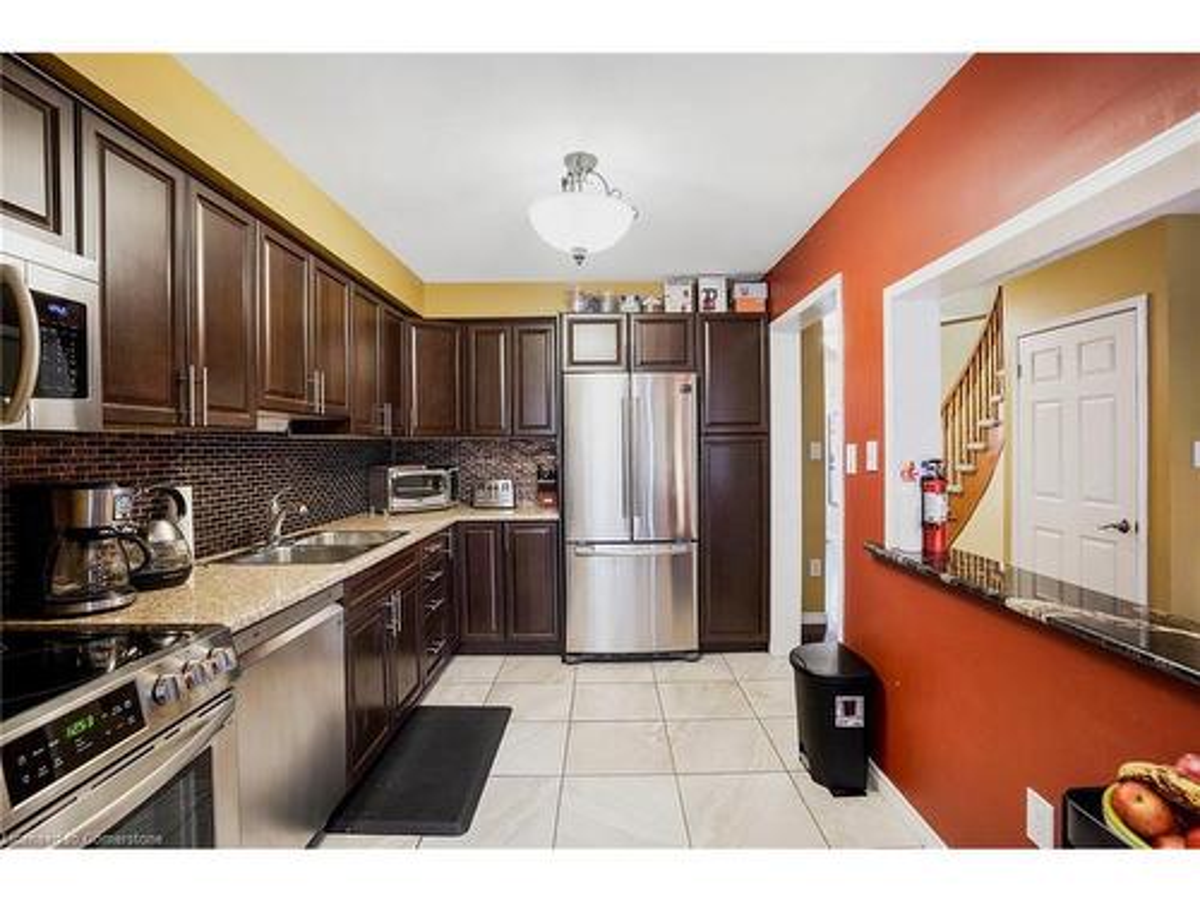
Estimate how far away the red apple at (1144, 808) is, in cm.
82.6
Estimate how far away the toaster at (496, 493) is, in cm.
383.8
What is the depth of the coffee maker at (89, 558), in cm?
140.2
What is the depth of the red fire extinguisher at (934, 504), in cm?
189.7
